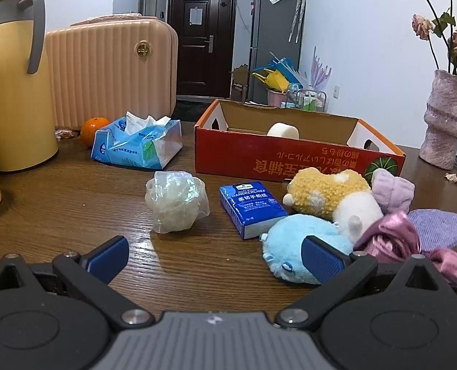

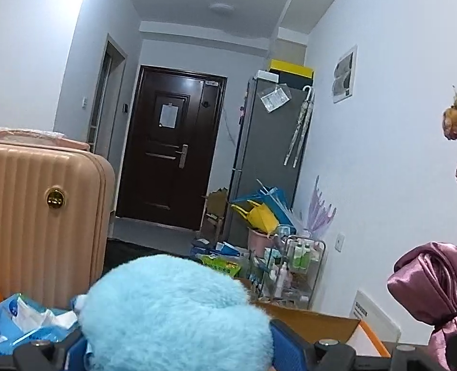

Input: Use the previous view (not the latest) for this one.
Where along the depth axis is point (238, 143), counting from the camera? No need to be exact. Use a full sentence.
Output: The estimated depth of point (238, 143) from the camera is 37 cm.
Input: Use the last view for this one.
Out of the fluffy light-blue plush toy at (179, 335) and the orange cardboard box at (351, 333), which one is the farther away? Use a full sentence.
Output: Measured from the camera, the farther of the fluffy light-blue plush toy at (179, 335) and the orange cardboard box at (351, 333) is the orange cardboard box.
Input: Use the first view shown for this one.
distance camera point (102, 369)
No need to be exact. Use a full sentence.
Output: Point (102, 369) appears at a camera distance of 4 cm.
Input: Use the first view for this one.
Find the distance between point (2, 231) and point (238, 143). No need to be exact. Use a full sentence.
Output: In the real scene, point (2, 231) and point (238, 143) are separated by 33 cm, point to point.
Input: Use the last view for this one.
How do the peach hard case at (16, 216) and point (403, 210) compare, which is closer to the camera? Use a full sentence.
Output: Of the two, the peach hard case at (16, 216) and point (403, 210), the one nearest the camera is the peach hard case at (16, 216).
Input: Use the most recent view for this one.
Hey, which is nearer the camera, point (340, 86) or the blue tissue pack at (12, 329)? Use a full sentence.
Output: When point (340, 86) and the blue tissue pack at (12, 329) are compared by distance to the camera, the closer is the blue tissue pack at (12, 329).
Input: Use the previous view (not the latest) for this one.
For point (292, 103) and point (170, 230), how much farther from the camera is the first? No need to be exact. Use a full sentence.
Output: Point (292, 103) is farther from the camera than point (170, 230) by 185 cm.
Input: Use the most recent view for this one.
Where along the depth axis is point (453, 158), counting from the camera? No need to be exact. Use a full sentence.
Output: Relative to the camera, point (453, 158) sits at a depth of 101 cm.
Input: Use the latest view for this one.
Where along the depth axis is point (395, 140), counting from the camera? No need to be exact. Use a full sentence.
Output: The z-distance from the camera to point (395, 140) is 144 cm.
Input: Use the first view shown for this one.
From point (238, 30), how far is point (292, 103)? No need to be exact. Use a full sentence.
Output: Taking depth into account, point (238, 30) and point (292, 103) are 280 cm apart.
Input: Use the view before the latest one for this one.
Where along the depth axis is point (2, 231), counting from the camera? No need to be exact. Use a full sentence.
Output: The scene depth at point (2, 231) is 23 cm.
